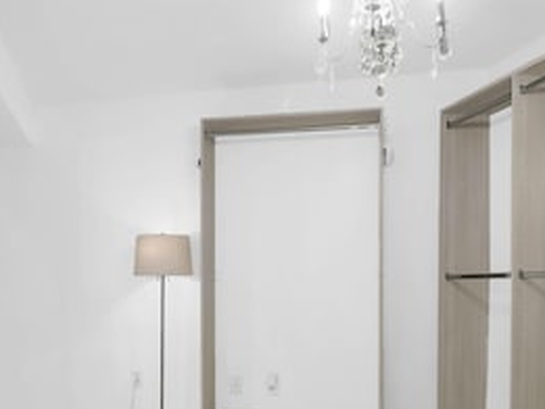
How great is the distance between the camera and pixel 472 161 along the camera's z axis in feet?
13.0

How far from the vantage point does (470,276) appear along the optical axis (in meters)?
3.67

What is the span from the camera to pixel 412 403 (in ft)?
12.8

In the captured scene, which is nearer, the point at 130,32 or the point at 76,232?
the point at 130,32

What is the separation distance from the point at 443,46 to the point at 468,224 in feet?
5.79

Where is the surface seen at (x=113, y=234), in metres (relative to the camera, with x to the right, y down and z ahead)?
(-1.13, 0.22, 4.37)

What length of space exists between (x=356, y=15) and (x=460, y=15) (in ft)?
4.00

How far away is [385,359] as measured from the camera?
3891 millimetres

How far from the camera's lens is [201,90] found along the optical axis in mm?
4407

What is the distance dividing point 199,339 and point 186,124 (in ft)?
4.87

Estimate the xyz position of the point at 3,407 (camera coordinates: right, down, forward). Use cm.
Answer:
(-198, 149, 426)

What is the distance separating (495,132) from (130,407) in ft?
9.66

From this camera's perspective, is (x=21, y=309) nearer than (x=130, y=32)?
No

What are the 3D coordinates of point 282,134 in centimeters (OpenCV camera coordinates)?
(5, -44, 426)

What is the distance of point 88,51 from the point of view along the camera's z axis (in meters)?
3.81

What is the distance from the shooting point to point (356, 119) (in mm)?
4024

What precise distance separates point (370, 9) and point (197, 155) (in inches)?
85.3

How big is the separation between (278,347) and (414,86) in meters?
1.87

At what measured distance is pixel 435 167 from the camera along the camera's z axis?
13.5 feet

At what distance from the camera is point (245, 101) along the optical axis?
14.3 ft
